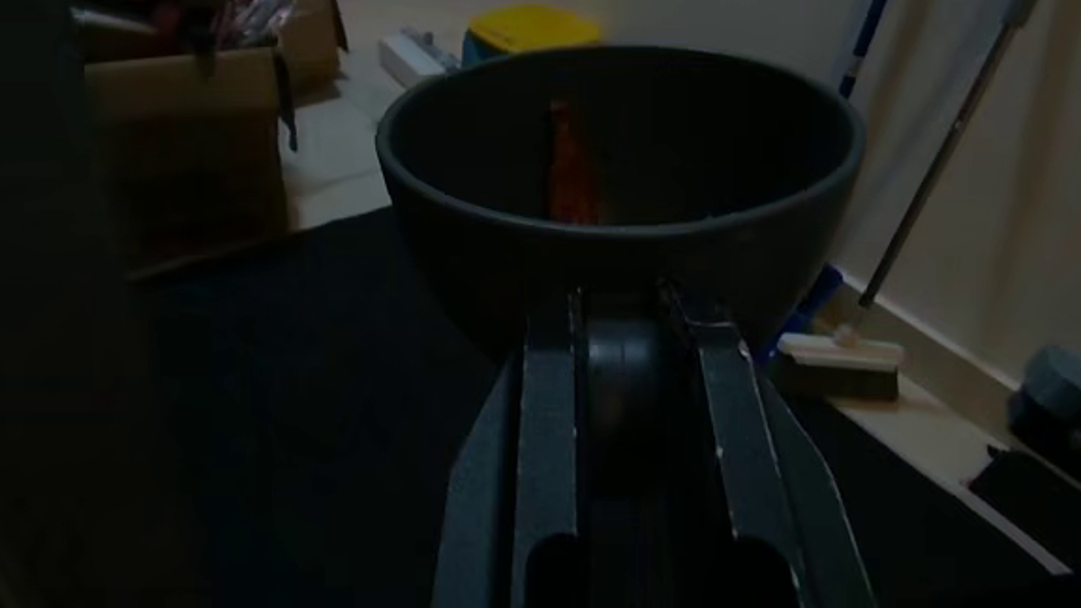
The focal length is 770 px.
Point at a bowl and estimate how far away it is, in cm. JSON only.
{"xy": [622, 179], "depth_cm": 19.5}
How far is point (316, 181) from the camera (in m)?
1.365
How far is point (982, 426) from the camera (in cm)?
108.8
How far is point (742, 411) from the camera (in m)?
0.076
